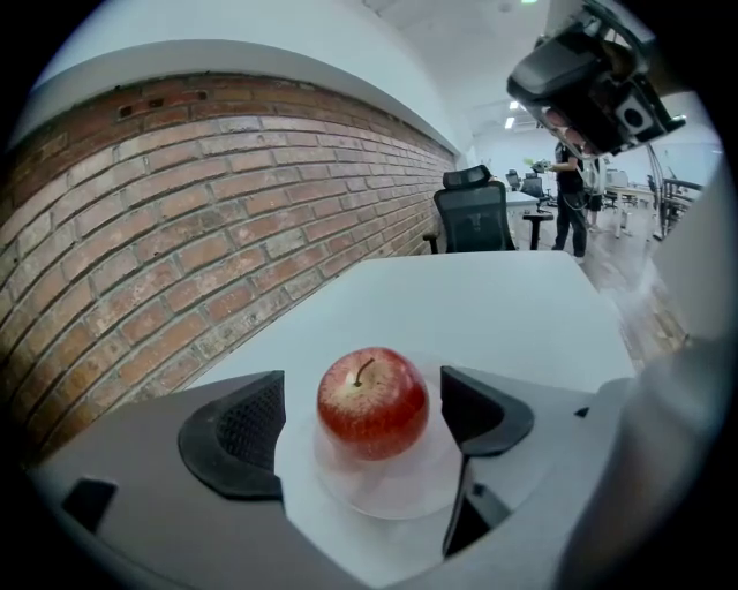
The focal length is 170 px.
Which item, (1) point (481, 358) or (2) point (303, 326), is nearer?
(1) point (481, 358)

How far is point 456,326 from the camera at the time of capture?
220 millimetres

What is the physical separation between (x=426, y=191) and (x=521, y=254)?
106.1 cm

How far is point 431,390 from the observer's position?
0.142m

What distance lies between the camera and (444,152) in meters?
1.675

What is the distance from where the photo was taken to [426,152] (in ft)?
3.867

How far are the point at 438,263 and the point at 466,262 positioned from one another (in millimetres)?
67

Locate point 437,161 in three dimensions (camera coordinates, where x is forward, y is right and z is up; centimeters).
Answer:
(141.7, 68.5, 130.1)

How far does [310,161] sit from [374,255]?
15.80 inches

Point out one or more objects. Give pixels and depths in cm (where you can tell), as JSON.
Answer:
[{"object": "small translucent plate", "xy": [388, 498]}, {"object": "red apple", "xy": [371, 403]}, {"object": "black office chair", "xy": [475, 213], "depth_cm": 103.7}, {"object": "person", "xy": [570, 195]}, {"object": "brick wall", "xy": [174, 218]}]

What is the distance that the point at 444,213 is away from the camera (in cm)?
113.9

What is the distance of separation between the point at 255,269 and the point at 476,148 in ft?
12.902

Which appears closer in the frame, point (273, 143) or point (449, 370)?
point (449, 370)

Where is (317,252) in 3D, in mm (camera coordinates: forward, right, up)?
(489, -148, 117)

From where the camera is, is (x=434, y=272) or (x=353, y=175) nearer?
(x=434, y=272)

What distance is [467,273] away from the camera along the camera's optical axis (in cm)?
32.2

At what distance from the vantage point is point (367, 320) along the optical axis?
30.2cm

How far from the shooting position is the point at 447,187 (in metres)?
1.109
